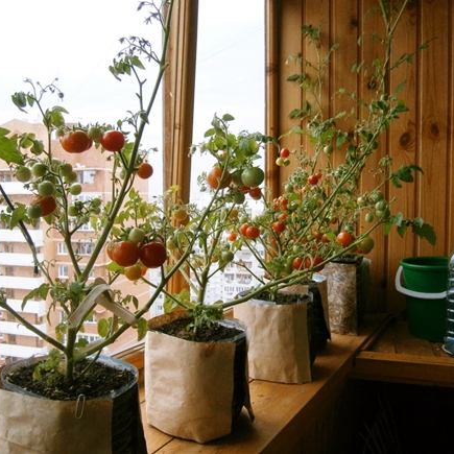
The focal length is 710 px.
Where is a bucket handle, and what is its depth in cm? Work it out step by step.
Position in the image: (415, 292)
Endpoints: (395, 281), (441, 299)
Apparent size = sqrt((441 - 395)**2 + (299 - 281)**2) = 49 px
True size ~ 12.4 cm
Distance = focal length * true size / apparent size = 710 * 12.4 / 49 = 179.7 cm
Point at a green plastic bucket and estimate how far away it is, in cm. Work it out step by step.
Position in the image: (425, 295)
Endpoints: (421, 257), (430, 340)
Apparent size = sqrt((430 - 421)**2 + (340 - 257)**2) = 83 px
True size ~ 20.7 cm
Distance = focal length * true size / apparent size = 710 * 20.7 / 83 = 177.1 cm
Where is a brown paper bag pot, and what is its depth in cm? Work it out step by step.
Position in the image: (190, 384)
Endpoints: (159, 317), (214, 438)
Apparent size = sqrt((214 - 159)**2 + (438 - 317)**2) = 133 px
True size ~ 21.6 cm
Distance = focal length * true size / apparent size = 710 * 21.6 / 133 = 115.3 cm
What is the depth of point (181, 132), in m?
1.544
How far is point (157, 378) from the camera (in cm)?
117.4
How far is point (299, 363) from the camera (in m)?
1.412
